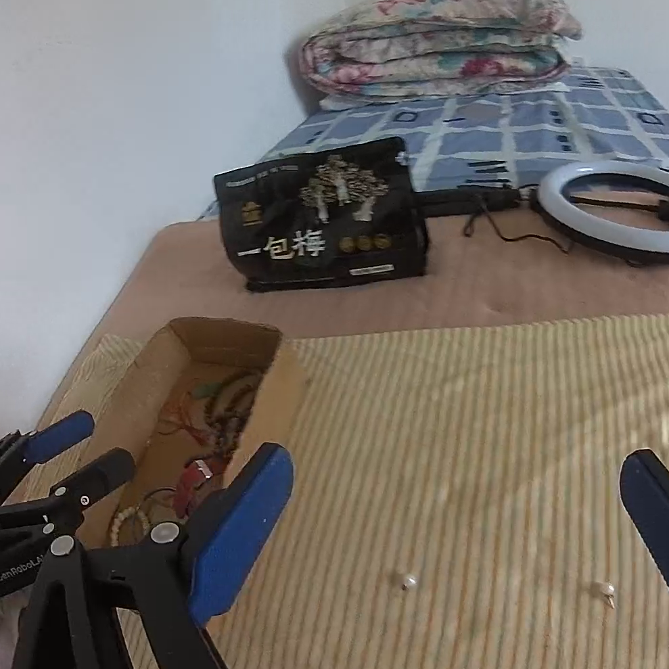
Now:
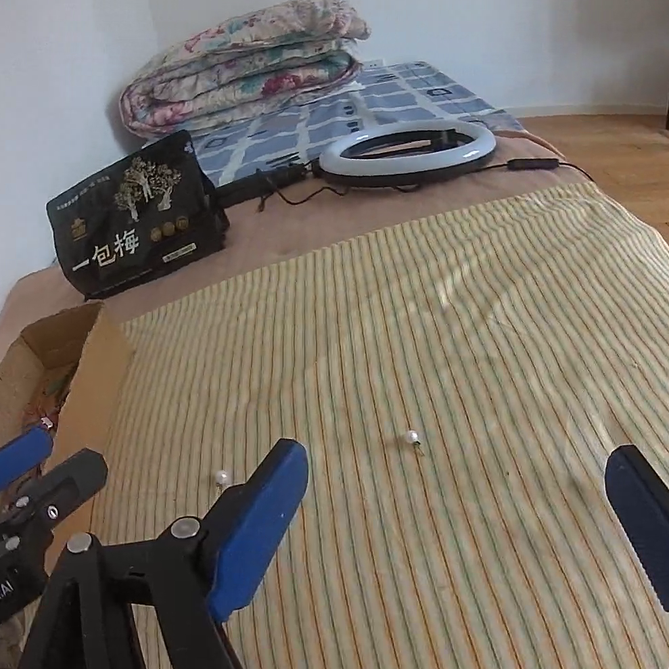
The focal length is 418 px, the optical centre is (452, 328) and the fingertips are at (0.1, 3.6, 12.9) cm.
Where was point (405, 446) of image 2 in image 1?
[598, 595]
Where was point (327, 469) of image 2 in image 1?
[520, 598]
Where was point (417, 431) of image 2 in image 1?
[613, 583]
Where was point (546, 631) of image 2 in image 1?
out of view
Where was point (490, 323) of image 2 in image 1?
out of view
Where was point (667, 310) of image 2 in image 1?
out of view
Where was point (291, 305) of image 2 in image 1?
[506, 392]
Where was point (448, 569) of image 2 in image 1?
out of view
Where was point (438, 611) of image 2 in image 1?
out of view
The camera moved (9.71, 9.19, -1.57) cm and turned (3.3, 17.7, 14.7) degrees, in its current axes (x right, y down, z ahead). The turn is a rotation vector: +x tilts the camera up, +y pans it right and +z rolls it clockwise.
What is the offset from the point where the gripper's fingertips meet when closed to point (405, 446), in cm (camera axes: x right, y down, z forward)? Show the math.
Same point in image 1: (598, 595)
Lens distortion: too large to triangulate
Estimated depth ≈ 25.0 cm
Right of the camera ≈ -2.9 cm
Down from the camera ≈ 7.3 cm
From the fingertips = (right, down, depth) - fingertips = (-2.9, 7.3, 25.0) - (0.1, 3.6, 12.9) = (-3.0, 3.7, 12.1) cm
Between the fingers? no
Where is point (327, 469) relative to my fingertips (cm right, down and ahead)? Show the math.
Same point in image 1: (520, 598)
Lens distortion: too large to triangulate
Estimated depth ≈ 23.9 cm
Right of the camera ≈ -7.7 cm
Down from the camera ≈ 8.7 cm
From the fingertips = (right, down, depth) - fingertips = (-7.7, 8.7, 23.9) - (0.1, 3.6, 12.9) = (-7.8, 5.1, 11.0) cm
Between the fingers? no
